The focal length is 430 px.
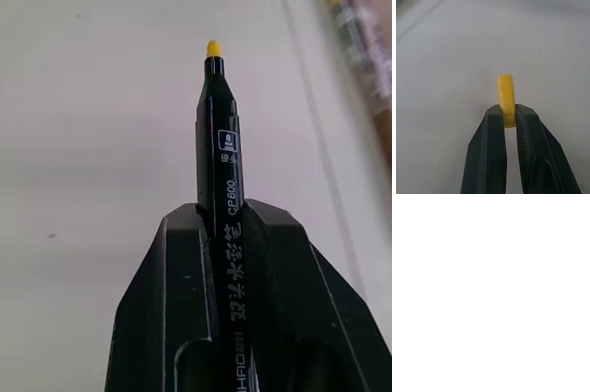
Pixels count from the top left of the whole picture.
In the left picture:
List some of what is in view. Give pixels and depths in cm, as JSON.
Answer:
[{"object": "marker", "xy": [223, 154], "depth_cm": 9.9}]

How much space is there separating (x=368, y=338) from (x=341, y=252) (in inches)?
7.44

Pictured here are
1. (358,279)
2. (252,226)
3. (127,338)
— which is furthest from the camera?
(358,279)

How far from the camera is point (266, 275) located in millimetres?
72

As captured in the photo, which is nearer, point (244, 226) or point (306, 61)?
point (244, 226)

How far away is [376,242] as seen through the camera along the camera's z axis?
260mm

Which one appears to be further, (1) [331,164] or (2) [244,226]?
(1) [331,164]

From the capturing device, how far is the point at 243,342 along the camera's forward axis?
0.082 metres

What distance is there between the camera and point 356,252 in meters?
0.250

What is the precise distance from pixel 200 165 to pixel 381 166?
0.221 m

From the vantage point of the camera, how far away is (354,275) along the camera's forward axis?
0.798ft

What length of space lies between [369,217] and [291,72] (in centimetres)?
10.1

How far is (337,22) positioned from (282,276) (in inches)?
11.42

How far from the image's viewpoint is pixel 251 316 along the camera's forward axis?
0.081m

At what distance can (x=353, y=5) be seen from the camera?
31.1cm

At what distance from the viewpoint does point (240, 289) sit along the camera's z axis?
0.279 feet

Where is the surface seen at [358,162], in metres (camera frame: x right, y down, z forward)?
(0.101, -0.021, 0.277)

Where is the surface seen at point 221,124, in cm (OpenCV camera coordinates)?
(0.6, -1.7, 10.1)
